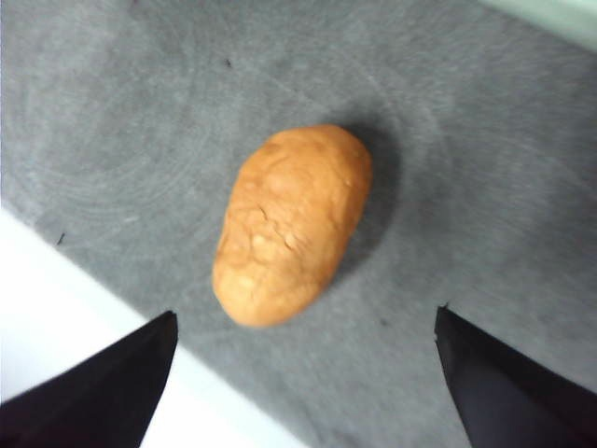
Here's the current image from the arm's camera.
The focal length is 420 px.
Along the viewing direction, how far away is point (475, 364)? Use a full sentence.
Looking through the camera, point (475, 364) is about 3.8in away.
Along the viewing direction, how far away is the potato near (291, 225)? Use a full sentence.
Looking through the camera, the potato near (291, 225) is about 6.2in away.
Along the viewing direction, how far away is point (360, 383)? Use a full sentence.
Looking through the camera, point (360, 383) is about 7.8in away.
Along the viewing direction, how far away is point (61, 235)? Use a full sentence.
Looking through the camera, point (61, 235) is about 9.8in away.
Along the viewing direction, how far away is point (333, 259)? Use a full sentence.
Looking through the camera, point (333, 259) is about 6.5in away.
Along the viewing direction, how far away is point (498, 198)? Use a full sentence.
Looking through the camera, point (498, 198) is about 7.0in away.
